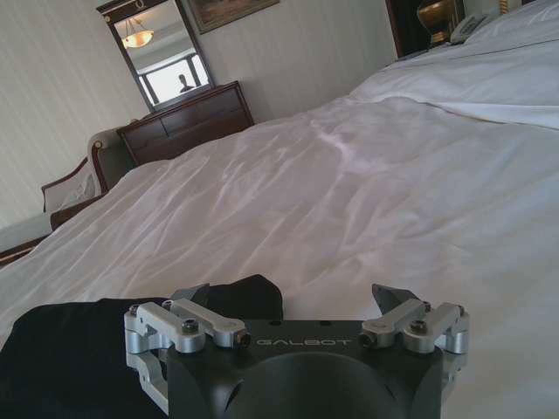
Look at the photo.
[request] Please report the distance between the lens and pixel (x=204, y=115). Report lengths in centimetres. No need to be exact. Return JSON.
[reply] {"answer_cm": 301}
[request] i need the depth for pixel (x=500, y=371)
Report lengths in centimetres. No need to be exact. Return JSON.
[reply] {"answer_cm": 21}
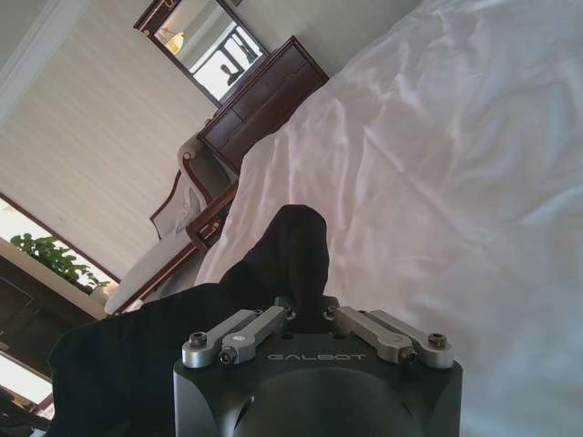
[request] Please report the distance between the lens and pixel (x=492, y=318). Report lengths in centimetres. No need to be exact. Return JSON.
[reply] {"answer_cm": 25}
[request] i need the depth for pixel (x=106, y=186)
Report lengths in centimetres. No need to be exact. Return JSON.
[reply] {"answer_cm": 374}
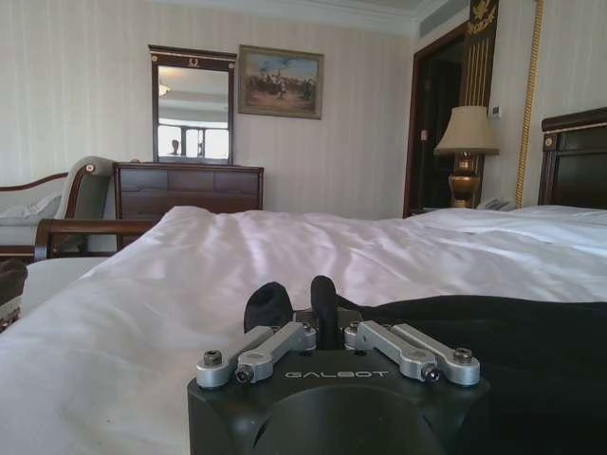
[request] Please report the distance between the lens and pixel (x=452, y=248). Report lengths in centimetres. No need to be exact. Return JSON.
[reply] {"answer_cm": 89}
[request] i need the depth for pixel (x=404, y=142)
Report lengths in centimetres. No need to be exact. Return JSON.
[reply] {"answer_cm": 390}
